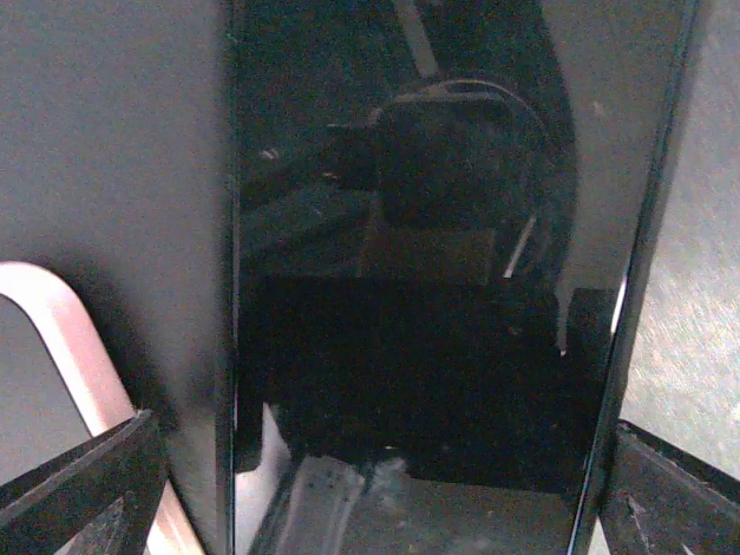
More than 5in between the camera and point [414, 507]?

No

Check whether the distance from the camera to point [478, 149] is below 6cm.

No

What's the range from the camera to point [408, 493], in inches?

3.8in

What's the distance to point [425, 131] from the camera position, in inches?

3.3in

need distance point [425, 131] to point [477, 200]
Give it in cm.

1.6cm

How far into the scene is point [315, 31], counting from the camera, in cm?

8.2cm

